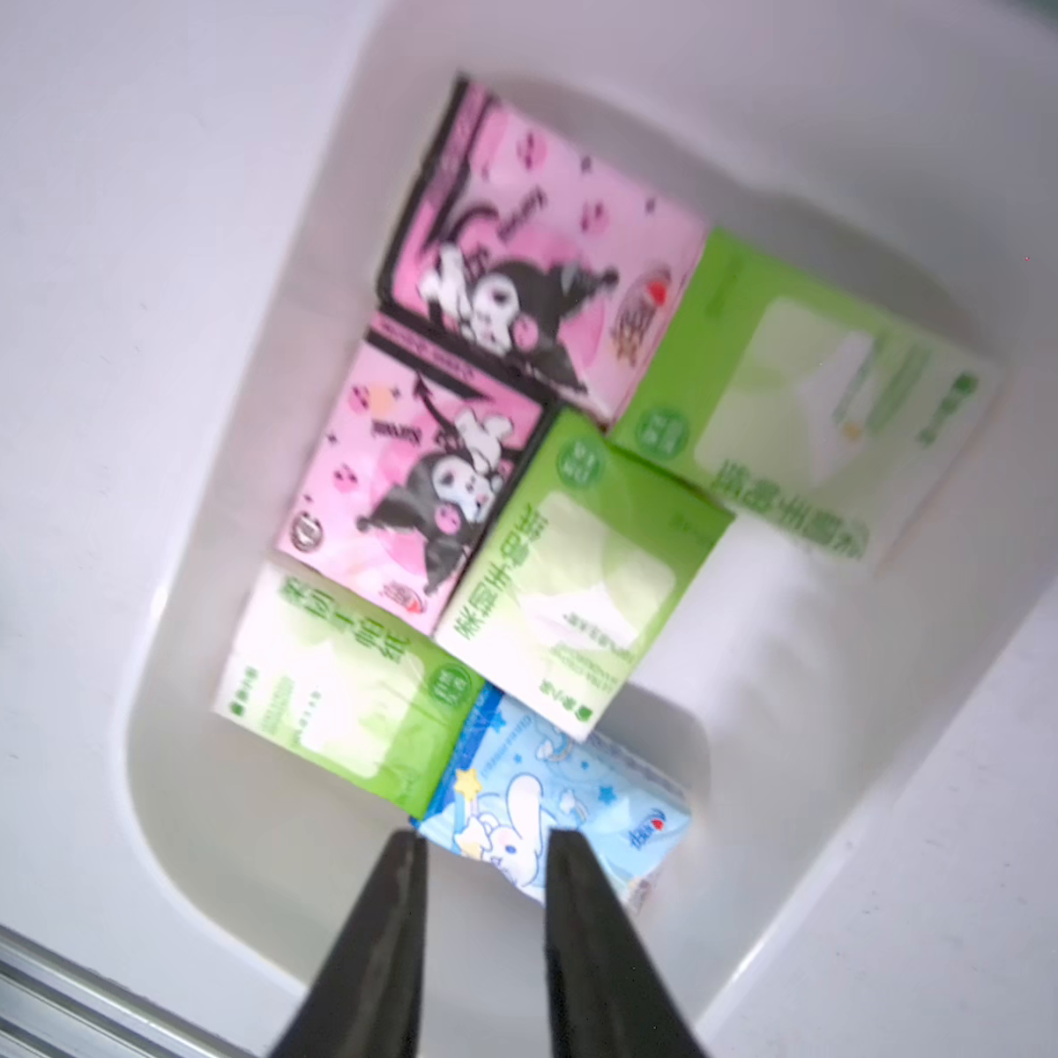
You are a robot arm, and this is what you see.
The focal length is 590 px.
What would a ruler say the green packet at (808,406) is, lengthwise in meters?
Answer: ~0.069m
Work out how far the light blue packet at (525,784) is from the camera's viewpoint. [meters]
Answer: ~0.168m
How far is the green packet at (808,406) to the light blue packet at (525,784) in meters?
Answer: ~0.116m
